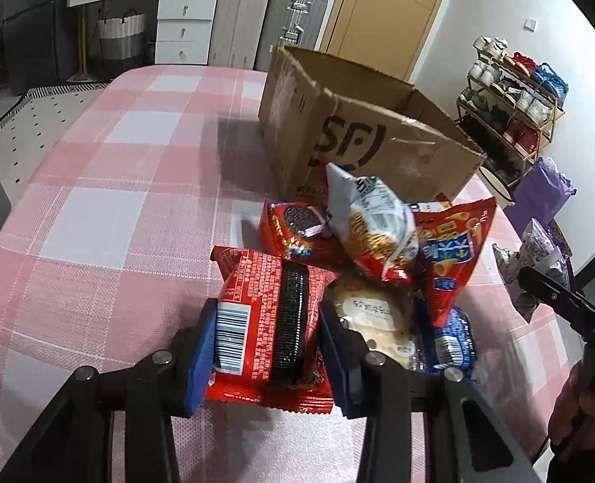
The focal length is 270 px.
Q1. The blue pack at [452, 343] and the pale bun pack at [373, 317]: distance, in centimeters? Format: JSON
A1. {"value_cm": 7.7}

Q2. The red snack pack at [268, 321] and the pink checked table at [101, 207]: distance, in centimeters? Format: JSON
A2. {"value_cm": 21.0}

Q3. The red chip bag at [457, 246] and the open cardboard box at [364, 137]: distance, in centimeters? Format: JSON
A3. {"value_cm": 12.4}

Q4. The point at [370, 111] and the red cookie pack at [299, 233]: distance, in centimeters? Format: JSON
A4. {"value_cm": 12.2}

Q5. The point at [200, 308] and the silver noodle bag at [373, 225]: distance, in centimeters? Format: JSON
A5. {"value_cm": 13.7}

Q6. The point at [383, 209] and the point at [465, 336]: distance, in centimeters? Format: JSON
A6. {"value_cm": 14.0}

